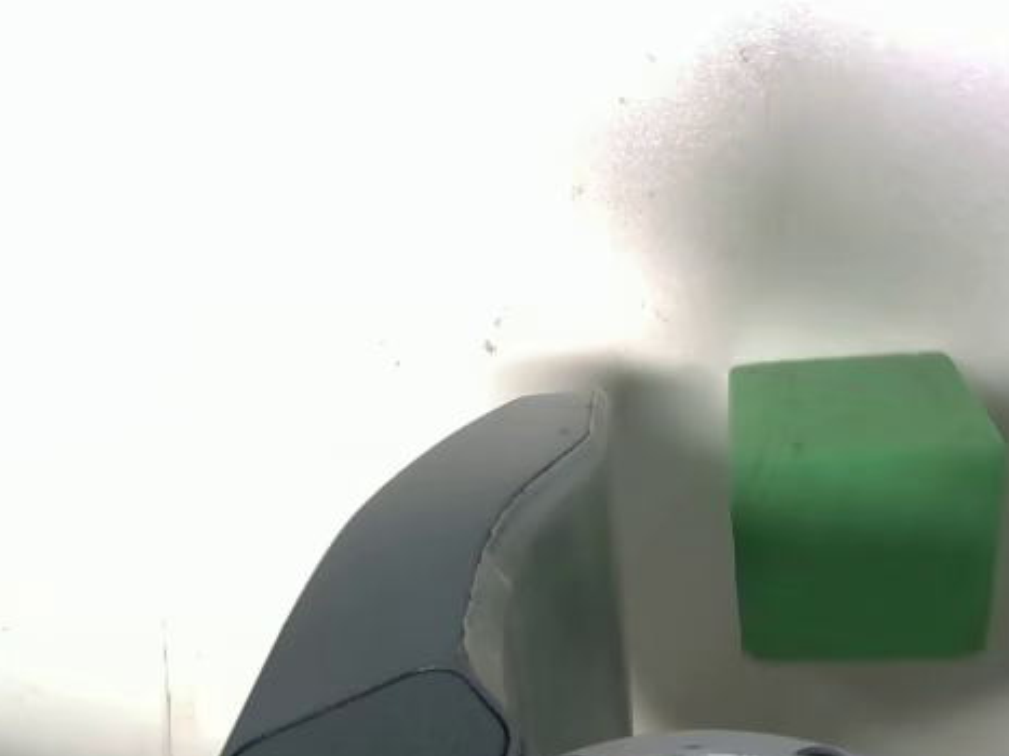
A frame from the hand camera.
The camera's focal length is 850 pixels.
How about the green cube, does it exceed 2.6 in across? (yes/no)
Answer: no
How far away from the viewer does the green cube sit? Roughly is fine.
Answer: approx. 5 in
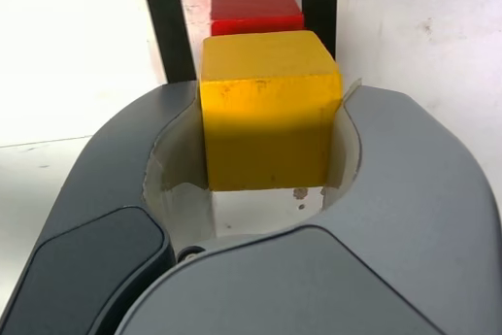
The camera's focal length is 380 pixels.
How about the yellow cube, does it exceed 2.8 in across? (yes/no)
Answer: no
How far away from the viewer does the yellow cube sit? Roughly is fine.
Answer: approx. 4 in
